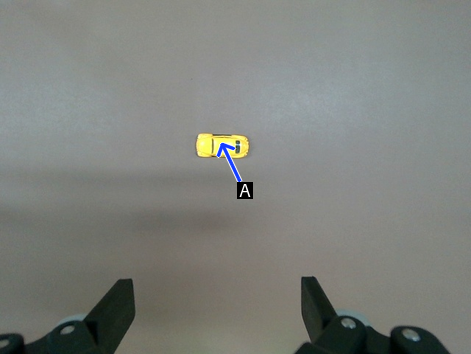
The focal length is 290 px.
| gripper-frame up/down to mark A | 7.8 cm up |
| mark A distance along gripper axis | 40.5 cm |
